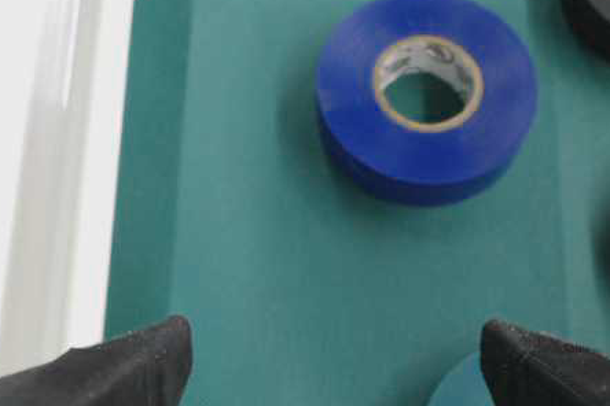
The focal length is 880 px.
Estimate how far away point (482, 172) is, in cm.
28.2
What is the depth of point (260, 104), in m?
0.307
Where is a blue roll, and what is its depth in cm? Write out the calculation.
Location: (415, 163)
Edge pixels: (318, 98), (536, 98)
Size in the image = 536 − 318 = 218 px
Physical size ≈ 7.3 cm
Depth = focal length × physical size ÷ size in the image = 880 × 7.3 ÷ 218 = 29.5 cm
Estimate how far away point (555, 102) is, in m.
0.312
